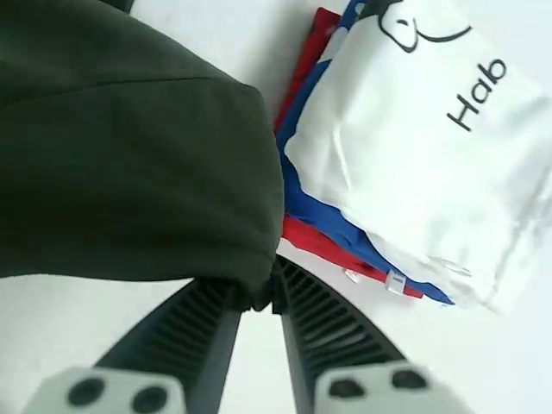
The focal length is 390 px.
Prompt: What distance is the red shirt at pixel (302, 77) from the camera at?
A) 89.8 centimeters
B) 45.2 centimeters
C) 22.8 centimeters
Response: C)

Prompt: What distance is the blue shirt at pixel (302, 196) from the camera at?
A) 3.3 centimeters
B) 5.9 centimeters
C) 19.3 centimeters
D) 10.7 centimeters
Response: C)

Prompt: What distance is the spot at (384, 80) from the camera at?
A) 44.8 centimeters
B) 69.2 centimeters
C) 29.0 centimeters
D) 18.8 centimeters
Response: D)

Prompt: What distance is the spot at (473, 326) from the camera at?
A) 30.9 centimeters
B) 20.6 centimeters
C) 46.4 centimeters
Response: A)

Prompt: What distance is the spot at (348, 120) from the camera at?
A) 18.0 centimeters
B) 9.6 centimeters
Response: A)

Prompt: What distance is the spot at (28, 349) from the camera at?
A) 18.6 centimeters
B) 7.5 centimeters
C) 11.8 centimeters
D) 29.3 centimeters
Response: A)

